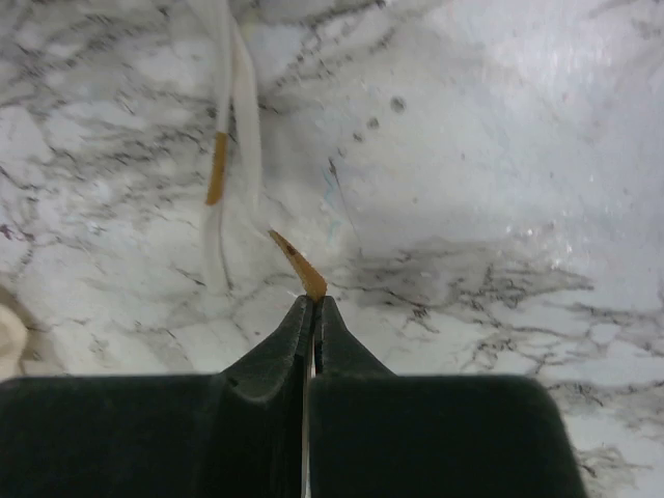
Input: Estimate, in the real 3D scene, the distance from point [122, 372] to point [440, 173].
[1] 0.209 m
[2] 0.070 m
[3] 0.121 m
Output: [1] 0.209 m
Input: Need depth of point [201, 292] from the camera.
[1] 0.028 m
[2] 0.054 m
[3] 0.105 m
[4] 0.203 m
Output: [4] 0.203 m
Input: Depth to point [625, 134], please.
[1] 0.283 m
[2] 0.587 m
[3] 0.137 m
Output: [3] 0.137 m
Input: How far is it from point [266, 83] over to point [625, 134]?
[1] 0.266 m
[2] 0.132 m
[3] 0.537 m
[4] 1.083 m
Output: [2] 0.132 m
